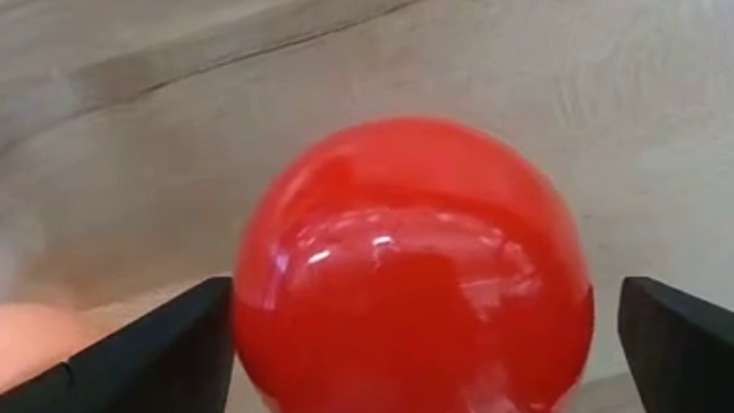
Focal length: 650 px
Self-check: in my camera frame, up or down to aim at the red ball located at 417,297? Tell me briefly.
Up, in the image.
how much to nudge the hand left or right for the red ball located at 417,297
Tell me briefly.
Something like 0.6 cm to the left.
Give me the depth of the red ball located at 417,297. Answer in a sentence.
It's roughly 8.9 cm from the lens.
